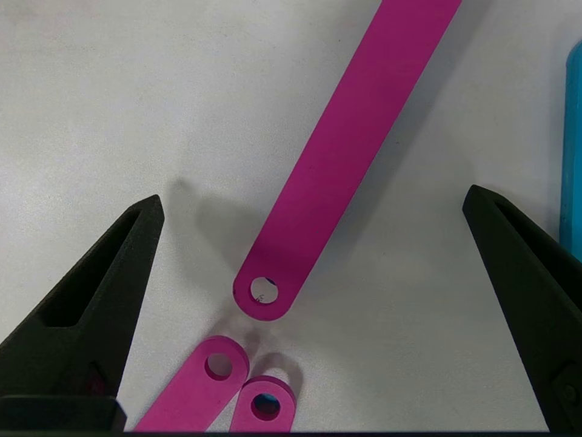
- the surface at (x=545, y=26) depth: 12.3 centimetres
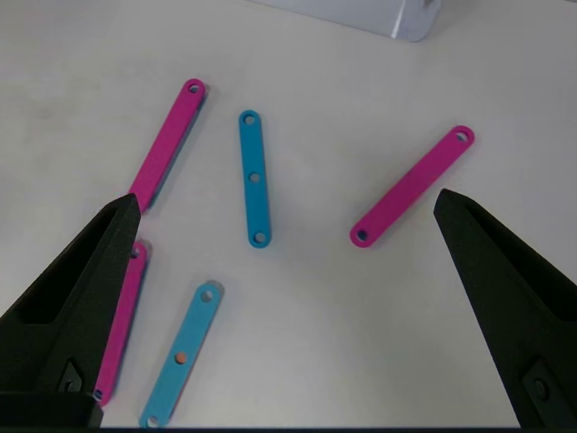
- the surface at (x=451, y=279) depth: 31.4 centimetres
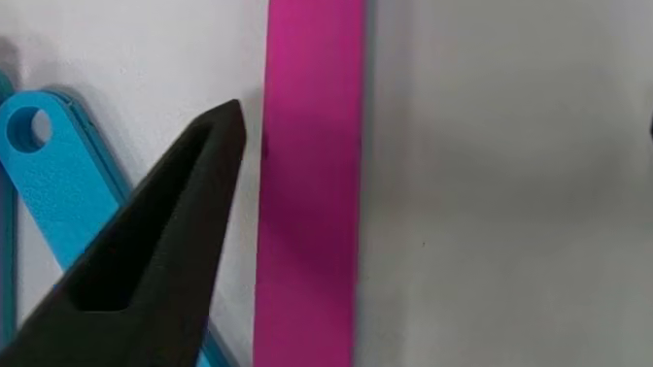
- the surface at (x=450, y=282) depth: 13.5 centimetres
